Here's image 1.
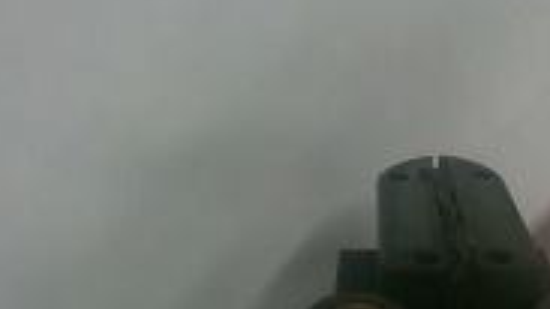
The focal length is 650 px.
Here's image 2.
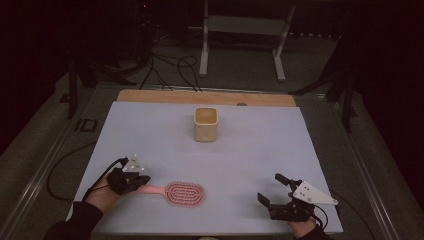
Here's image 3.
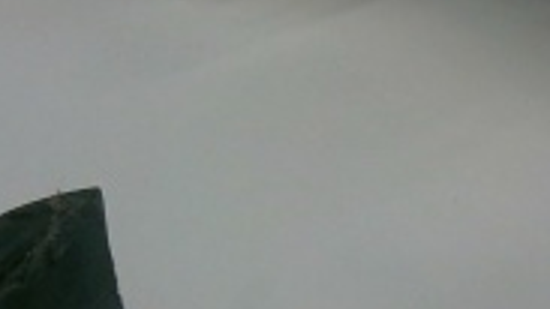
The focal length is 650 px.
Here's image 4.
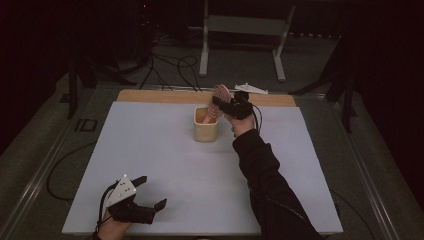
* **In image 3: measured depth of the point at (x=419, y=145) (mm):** 245
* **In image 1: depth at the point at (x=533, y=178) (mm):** 123
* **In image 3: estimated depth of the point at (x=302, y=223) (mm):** 214
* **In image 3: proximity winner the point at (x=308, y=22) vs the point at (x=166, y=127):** point at (x=166, y=127)
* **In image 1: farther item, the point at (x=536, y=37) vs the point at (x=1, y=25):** point at (x=1, y=25)
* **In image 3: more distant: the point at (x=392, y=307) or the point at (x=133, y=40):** point at (x=133, y=40)
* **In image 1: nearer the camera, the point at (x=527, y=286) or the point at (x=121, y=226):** point at (x=527, y=286)
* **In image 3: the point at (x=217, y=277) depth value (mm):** 197
